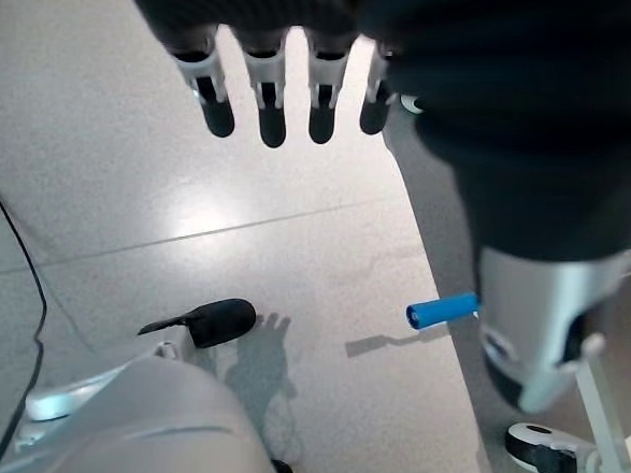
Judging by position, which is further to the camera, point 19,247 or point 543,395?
point 19,247

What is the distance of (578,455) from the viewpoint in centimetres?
52.8

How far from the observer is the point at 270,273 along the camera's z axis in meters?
0.648

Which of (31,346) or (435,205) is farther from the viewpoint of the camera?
(435,205)

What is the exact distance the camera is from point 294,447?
1.895ft

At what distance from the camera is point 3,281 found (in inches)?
21.25

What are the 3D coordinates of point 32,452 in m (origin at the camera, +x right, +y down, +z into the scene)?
(-0.095, 0.072, 0.109)

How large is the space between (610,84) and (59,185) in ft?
2.416

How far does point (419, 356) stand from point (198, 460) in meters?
0.651

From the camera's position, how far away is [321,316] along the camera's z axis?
2.138 feet

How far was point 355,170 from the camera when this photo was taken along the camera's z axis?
760 millimetres

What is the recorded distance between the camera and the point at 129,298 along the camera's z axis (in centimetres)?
57.8

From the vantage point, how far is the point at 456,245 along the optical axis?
2.557 ft

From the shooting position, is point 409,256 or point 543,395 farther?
point 409,256

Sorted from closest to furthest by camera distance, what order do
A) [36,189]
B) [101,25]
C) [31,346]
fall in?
1. [31,346]
2. [36,189]
3. [101,25]

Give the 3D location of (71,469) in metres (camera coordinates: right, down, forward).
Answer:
(-0.071, 0.067, 0.094)

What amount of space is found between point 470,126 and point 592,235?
3.1cm

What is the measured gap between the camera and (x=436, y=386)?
0.670 metres

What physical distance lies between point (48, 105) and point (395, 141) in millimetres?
694

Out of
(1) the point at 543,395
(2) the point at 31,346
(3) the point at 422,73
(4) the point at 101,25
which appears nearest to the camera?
(3) the point at 422,73

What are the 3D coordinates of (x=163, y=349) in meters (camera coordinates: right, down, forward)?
(-0.128, 0.096, 0.281)

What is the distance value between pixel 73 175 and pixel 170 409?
2.069 ft

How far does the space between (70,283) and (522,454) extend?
84.4cm
